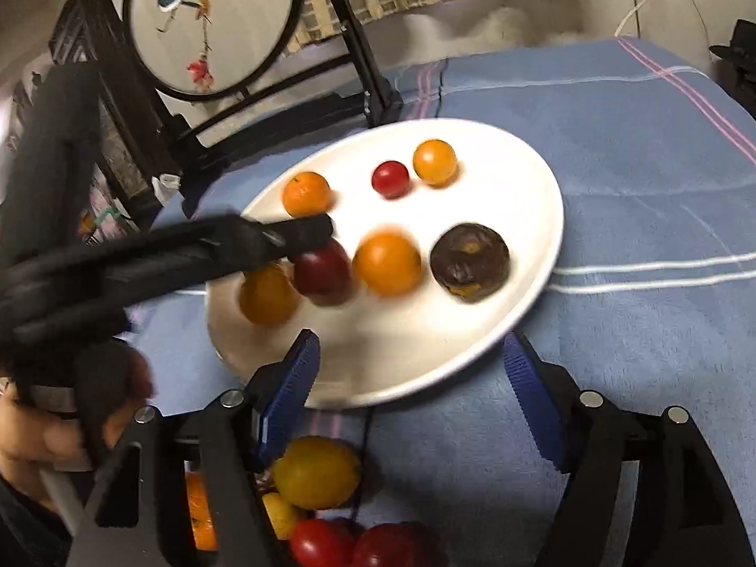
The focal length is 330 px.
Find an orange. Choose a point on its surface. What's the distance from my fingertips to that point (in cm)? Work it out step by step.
Where the fingertips would meet: pixel (414, 339), depth ≈ 12.9 cm
Orange: pixel (388, 263), depth ≈ 17.2 cm
Forward = object depth − fingertip depth = 17.2 − 12.9 = 4.3 cm
Right of the fingertips ≈ -1.4 cm
Down from the fingertips ≈ -2.9 cm
Distance = √(forward² + right² + down²) = √(4.3² + (-1.4)² + (-2.9)²) = 5.4 cm
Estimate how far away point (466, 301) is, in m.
0.17
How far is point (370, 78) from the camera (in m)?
0.33
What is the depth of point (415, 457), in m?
0.13
